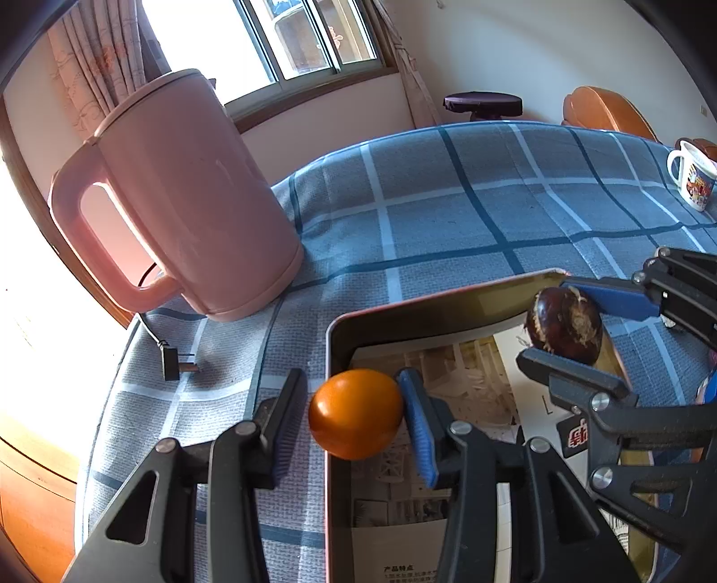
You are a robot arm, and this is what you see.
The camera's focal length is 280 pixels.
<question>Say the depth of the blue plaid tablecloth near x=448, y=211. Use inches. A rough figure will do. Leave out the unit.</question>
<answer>10</answer>
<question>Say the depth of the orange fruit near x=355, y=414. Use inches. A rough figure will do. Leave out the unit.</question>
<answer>3</answer>
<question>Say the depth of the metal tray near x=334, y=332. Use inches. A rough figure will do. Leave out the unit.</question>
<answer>6</answer>
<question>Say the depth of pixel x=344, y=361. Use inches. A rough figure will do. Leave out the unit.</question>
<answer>7</answer>
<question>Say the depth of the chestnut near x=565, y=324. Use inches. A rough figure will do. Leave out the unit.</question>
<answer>3</answer>
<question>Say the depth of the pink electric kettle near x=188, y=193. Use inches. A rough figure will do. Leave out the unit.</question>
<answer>7</answer>
